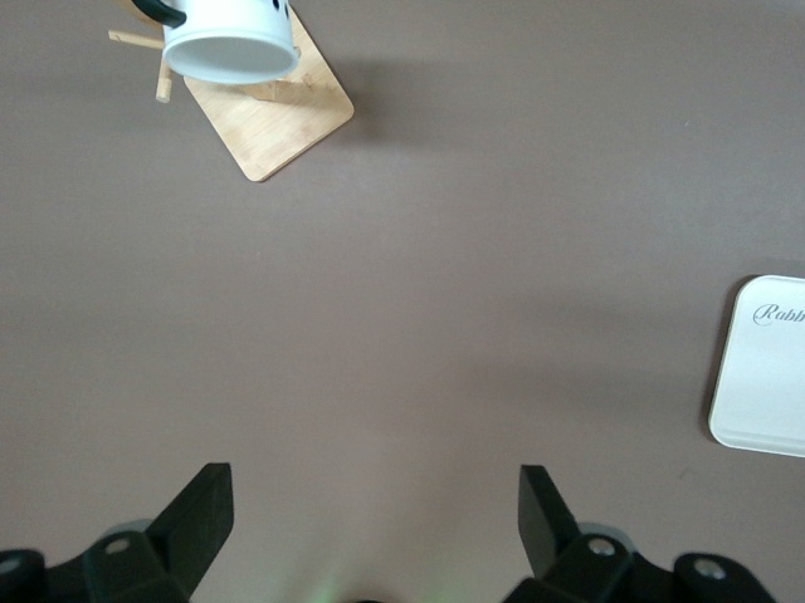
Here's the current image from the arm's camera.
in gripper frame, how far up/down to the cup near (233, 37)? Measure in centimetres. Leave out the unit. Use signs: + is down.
-22.6
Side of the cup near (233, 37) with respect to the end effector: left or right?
left
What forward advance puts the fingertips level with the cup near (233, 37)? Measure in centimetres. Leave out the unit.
17.5
